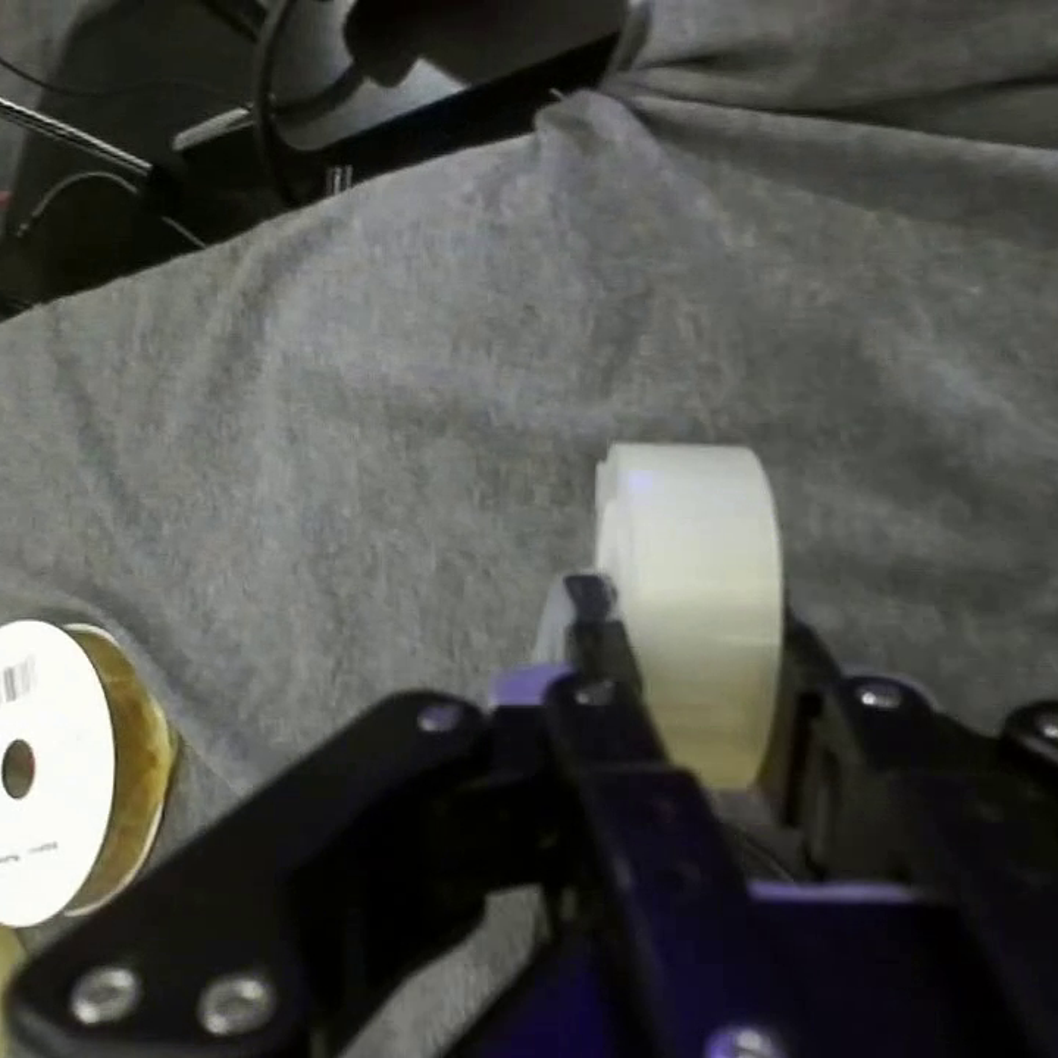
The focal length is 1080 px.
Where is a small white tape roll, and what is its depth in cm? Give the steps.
Pixel: (686, 556)
Opposite edges: (622, 615), (782, 615)
Apparent span = 782 - 622 = 160 px
Physical span ≈ 2.2 cm
Distance from the camera = focal length × physical span / apparent span = 1080 × 2.2 / 160 = 14.8 cm
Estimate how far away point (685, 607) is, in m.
0.15
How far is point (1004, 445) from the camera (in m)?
0.24
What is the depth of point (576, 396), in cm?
30.2
